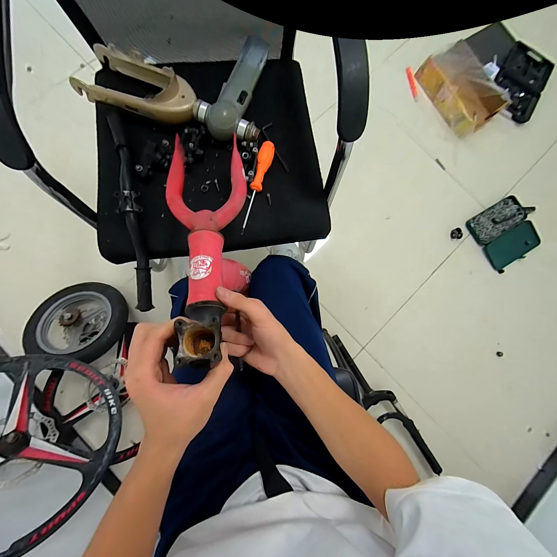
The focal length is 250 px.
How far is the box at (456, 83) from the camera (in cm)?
106.5
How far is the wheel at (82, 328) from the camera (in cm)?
82.8
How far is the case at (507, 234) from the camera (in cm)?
105.3
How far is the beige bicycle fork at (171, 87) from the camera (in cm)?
51.2
